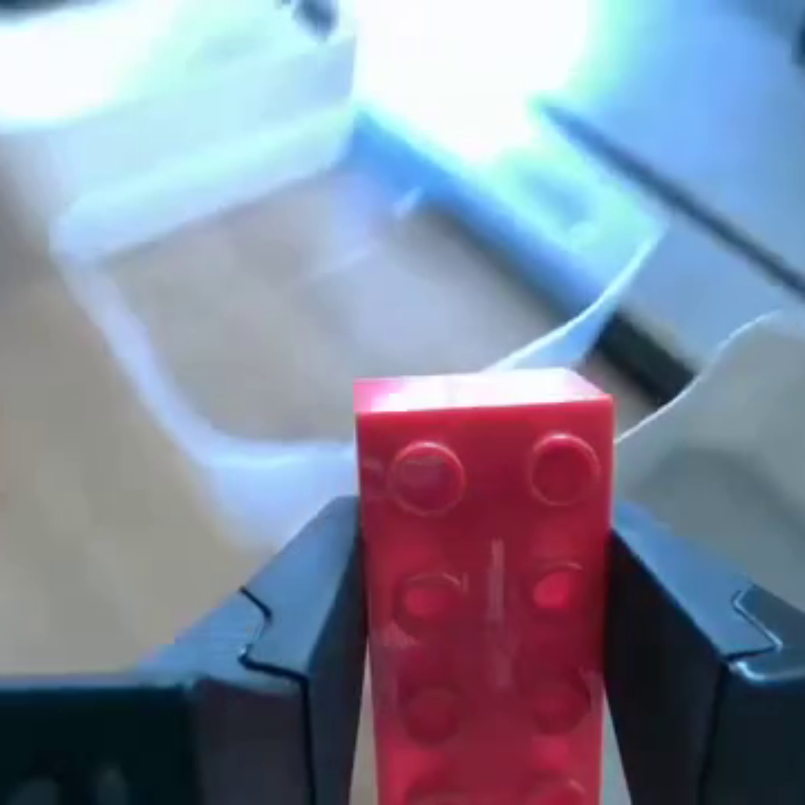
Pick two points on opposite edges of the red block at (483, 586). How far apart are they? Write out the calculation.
Physical size ~ 2.9 cm
Opposite edges: (367, 586), (602, 586)
Size in pixels = 602 - 367 = 235 px
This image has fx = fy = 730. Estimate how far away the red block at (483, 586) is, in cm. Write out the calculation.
Depth = focal length * physical size / size in pixels = 730 * 2.9 / 235 = 9.0 cm
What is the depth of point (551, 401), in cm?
8.6
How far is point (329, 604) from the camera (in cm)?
7.2
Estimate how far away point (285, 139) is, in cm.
38.3
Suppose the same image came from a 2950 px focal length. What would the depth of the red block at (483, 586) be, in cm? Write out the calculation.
Depth = focal length * physical size / size in pixels = 2950 * 2.9 / 235 = 36.4 cm
